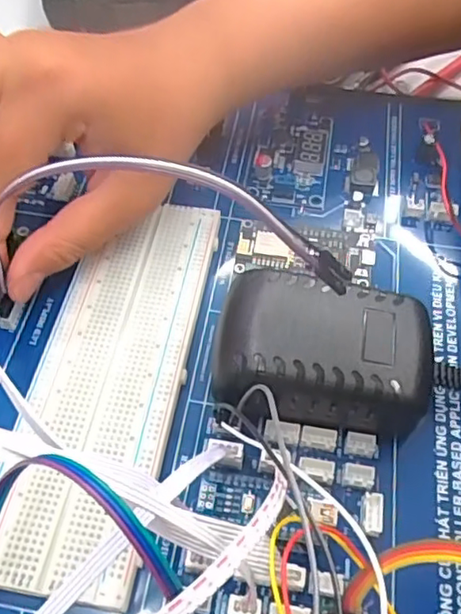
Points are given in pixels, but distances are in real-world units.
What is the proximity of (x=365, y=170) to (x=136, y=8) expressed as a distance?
21.3 cm

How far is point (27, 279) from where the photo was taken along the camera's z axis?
23.3cm

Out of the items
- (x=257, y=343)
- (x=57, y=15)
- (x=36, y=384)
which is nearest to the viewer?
(x=257, y=343)

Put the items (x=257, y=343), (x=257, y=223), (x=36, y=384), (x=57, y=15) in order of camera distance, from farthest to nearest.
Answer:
1. (x=57, y=15)
2. (x=257, y=223)
3. (x=36, y=384)
4. (x=257, y=343)

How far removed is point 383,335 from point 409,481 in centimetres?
5.6

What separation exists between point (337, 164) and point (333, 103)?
4.5 cm

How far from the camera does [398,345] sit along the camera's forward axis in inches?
8.27

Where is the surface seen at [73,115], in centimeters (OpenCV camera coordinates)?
(-5.4, -6.6, 20.4)

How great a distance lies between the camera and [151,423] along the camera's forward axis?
22.1cm

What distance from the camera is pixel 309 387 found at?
0.205 metres

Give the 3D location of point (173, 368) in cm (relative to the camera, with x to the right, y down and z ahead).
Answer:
(-2.2, 2.4, 23.3)

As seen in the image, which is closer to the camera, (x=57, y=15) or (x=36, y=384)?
(x=36, y=384)

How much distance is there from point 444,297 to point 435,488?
8.4cm

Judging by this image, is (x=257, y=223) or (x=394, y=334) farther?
(x=257, y=223)

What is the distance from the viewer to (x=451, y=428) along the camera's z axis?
230mm

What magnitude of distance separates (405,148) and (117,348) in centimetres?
18.1

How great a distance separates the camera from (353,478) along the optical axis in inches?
8.47

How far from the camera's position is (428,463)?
0.224 m

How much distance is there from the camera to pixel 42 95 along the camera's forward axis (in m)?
0.198

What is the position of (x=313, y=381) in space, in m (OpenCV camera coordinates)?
(0.028, 0.025, 0.204)

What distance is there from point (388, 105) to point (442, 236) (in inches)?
3.48

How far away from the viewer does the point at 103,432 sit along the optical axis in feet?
0.713

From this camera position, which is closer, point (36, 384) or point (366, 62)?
point (36, 384)
